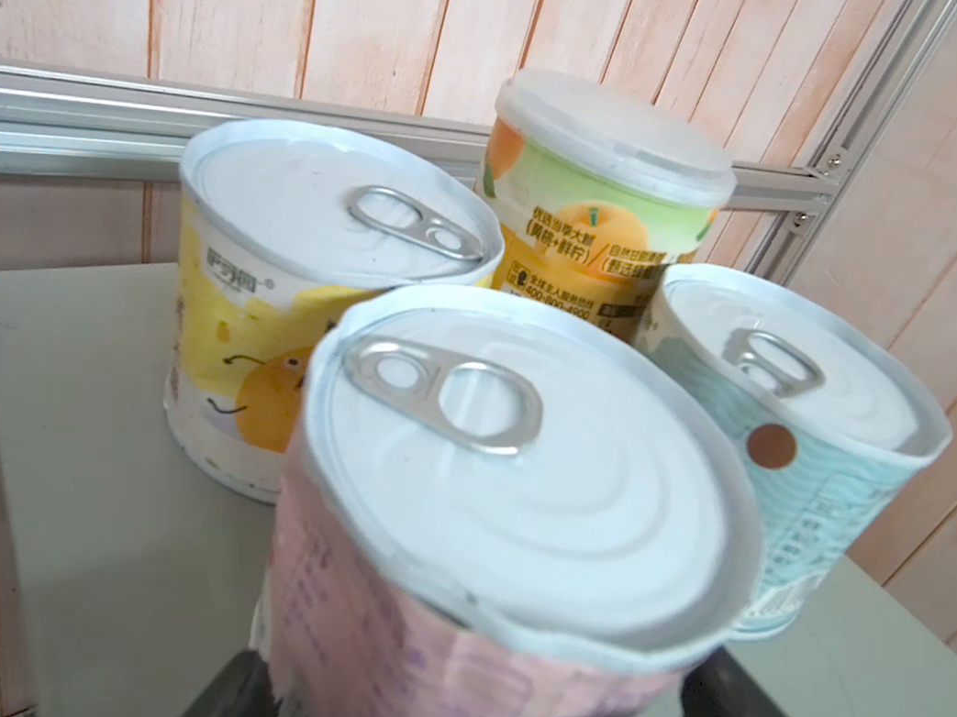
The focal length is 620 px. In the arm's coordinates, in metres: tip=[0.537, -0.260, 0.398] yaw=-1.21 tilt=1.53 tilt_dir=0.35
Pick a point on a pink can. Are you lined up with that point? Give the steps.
Pink can: at (517, 500)
Going straight down, the gripper lands at: (471, 683)
Offset right in the picture ≈ -0.002 m
Offset up in the picture ≈ 0.007 m
Picture right, in the arm's axes = (cos(yaw), sin(yaw)) = (cos(-1.21), sin(-1.21)) = (0.353, -0.936)
Picture up, in the arm's axes = (-sin(yaw), cos(yaw)) = (0.936, 0.353)
Move = offset right × picture right + offset up × picture up = -0.002 × (0.353, -0.936) + 0.007 × (0.936, 0.353) = (0.006, 0.004) m
Target = tip + move = (0.537, -0.260) + (0.006, 0.004) = (0.543, -0.256) m
Distance to move = √(0.006² + 0.004²) = 0.007 m
Lined up (within 0.02 m)? 0.007 < 0.02, so yes
